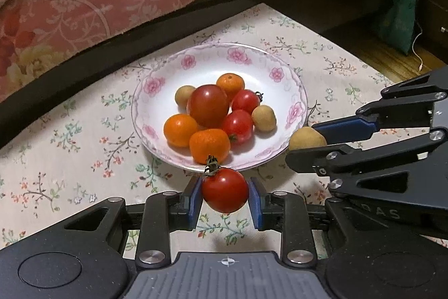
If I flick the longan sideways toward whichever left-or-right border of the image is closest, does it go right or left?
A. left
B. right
B
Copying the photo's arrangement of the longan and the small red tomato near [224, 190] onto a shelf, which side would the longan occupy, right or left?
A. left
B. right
B
